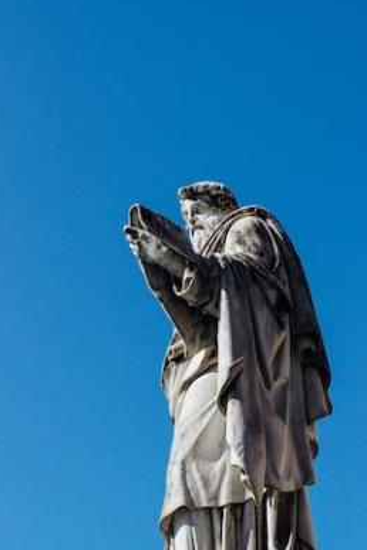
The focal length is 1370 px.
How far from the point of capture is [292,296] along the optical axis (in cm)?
1258

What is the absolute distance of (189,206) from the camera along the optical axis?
13629mm

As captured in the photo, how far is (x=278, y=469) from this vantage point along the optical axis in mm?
11453

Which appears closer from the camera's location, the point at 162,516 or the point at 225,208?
the point at 162,516

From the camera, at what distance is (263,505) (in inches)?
450

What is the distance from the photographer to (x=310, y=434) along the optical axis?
12070 millimetres

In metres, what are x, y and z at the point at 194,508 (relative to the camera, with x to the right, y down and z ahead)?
(0.09, 1.95, 11.38)

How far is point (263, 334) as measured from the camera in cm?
1210

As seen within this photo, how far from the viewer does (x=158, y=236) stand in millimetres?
12165

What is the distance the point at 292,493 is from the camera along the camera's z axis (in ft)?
37.5

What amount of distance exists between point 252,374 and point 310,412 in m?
0.72

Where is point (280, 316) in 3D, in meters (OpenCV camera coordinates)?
(0.88, 0.37, 12.32)

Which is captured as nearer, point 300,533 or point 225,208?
point 300,533

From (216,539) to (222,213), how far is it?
11.8 ft

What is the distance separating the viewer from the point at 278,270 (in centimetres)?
1261

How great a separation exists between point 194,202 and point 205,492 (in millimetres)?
3377

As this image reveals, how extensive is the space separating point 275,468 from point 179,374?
1.49 metres

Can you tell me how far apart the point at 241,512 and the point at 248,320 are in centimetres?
173

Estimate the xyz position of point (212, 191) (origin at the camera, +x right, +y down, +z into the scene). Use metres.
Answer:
(0.29, -0.83, 13.61)

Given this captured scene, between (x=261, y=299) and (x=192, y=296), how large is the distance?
65 cm

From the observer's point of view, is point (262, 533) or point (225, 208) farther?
point (225, 208)
